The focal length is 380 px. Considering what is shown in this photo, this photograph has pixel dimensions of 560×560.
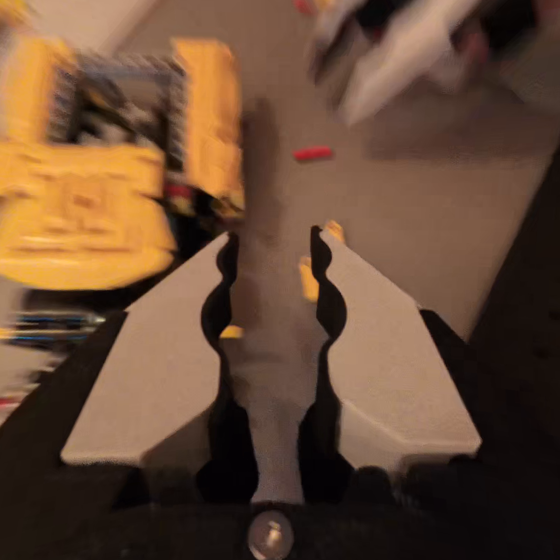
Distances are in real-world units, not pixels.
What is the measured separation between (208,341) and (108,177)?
0.350ft

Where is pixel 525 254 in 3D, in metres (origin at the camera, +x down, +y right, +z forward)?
(-0.014, 0.138, 0.215)

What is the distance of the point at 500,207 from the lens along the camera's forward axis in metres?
0.238

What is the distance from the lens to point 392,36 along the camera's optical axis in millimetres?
186

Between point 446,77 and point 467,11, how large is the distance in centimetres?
5.3

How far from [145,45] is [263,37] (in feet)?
0.269

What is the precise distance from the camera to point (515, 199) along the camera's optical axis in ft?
0.788

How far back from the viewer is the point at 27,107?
188 millimetres

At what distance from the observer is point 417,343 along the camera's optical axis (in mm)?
85

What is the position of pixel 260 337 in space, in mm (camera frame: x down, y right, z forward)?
(31, -10, 209)

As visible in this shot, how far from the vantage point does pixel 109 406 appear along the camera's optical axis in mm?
71

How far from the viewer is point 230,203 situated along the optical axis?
21.1cm

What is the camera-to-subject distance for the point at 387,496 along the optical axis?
58mm

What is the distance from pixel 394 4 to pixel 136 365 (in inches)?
9.49

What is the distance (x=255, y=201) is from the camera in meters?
0.232

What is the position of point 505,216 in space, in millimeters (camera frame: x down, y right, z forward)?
(-40, 140, 236)
